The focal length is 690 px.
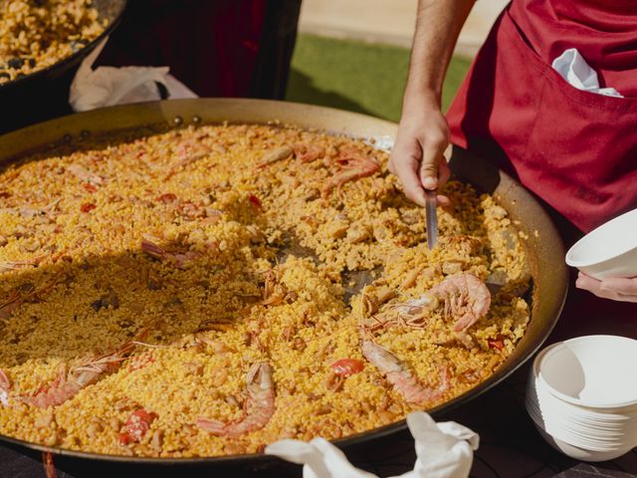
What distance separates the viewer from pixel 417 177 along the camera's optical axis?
196 cm

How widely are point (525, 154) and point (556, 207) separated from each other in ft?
0.64

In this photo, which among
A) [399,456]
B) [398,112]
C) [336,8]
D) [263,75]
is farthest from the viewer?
[336,8]

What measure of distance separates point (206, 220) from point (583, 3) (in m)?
1.25

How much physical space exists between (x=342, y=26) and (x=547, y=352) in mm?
5541

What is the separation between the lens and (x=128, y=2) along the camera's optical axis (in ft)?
9.27

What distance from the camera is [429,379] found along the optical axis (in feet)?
5.00

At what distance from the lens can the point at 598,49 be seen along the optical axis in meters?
1.96

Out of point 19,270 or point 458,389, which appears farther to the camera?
point 19,270

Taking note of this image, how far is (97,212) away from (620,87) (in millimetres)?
1527

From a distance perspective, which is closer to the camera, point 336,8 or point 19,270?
point 19,270

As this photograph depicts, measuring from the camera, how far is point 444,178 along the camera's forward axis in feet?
6.61

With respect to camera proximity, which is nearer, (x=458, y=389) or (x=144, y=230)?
(x=458, y=389)

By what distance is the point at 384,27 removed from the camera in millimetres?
6461

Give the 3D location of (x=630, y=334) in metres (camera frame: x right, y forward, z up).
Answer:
(0.89, 1.98, -0.27)

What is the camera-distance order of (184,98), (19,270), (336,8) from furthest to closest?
(336,8) > (184,98) > (19,270)

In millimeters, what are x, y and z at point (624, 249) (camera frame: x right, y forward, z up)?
(641, 1456, -22)

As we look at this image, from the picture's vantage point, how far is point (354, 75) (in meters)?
5.78

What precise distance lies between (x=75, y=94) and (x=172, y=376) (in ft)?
4.79

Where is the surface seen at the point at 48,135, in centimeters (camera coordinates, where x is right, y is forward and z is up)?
(-90, 232, 34)

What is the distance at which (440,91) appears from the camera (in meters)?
2.20

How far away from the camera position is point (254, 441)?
1.37 m

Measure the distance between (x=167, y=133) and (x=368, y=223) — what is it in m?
0.85
